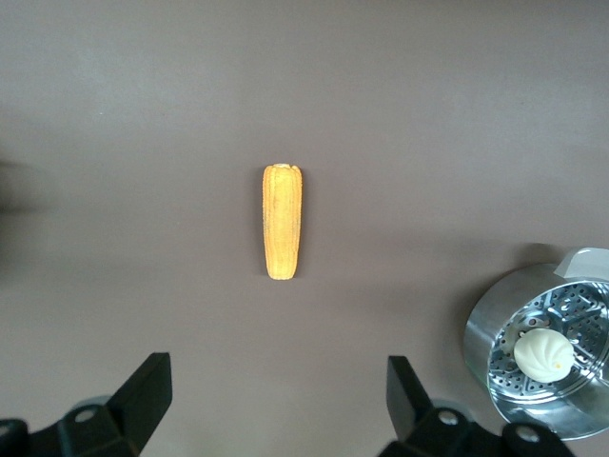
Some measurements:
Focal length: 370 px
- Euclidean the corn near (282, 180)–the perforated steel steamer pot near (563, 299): 18 inches
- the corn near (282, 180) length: 6 inches
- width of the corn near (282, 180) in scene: 2 inches
